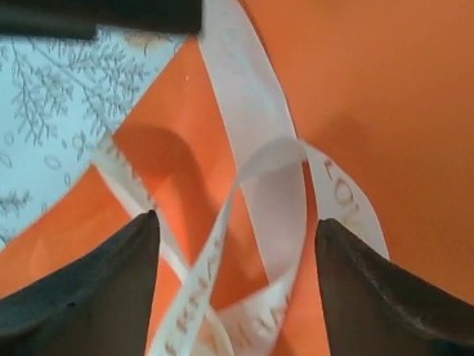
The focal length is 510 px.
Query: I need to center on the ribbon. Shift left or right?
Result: left
